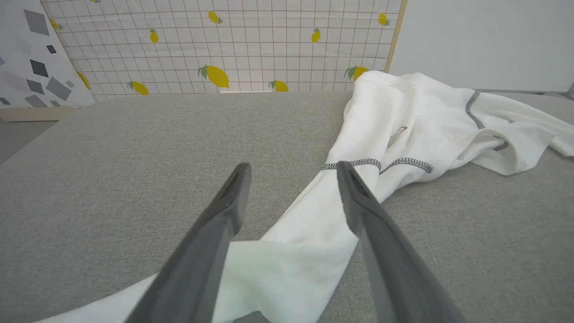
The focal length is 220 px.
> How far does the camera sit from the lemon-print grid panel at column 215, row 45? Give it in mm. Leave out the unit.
817
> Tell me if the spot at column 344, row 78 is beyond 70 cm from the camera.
Yep
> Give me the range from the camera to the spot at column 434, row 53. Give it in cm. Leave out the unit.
100.4
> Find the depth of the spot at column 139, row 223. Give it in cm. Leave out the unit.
19.4
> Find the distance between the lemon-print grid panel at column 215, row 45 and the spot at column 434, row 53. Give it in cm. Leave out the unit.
98.2
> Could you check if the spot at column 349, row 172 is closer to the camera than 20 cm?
Yep
